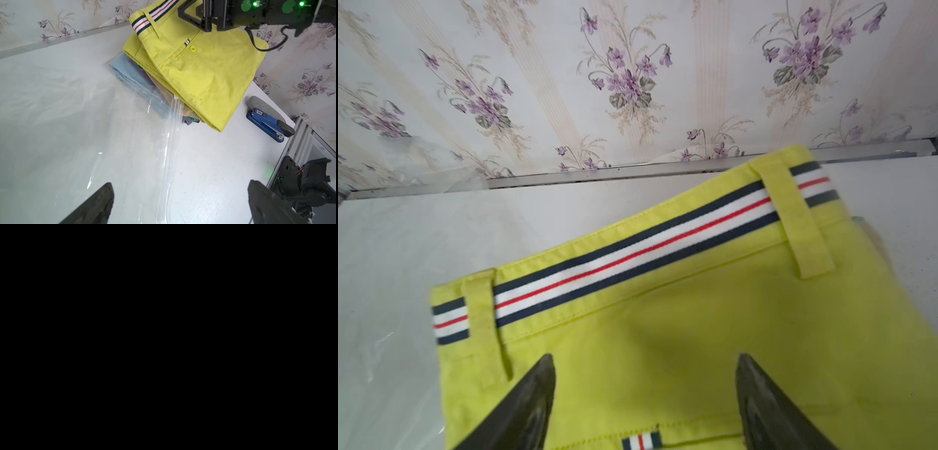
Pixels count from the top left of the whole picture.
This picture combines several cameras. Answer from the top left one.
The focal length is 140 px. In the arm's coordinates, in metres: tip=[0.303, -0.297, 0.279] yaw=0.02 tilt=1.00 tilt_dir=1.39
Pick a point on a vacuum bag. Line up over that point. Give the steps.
Vacuum bag: at (73, 116)
Where the gripper would land: (149, 189)
Error right in the picture ≈ -0.196 m
Error up in the picture ≈ 0.147 m
Picture right, in the arm's axes = (cos(yaw), sin(yaw)) = (cos(0.02), sin(0.02)) = (1.000, 0.020)
Picture up, in the arm's axes = (-sin(yaw), cos(yaw)) = (-0.020, 1.000)
Move = error right × picture right + error up × picture up = -0.196 × (1.000, 0.020) + 0.147 × (-0.020, 1.000) = (-0.199, 0.143) m
Target = tip + move = (0.303, -0.297) + (-0.199, 0.143) = (0.104, -0.154) m
Distance to move = √((-0.199)² + 0.143²) = 0.245 m
Lined up before moving (within 0.02 m)? 0.245 ≥ 0.02, so no
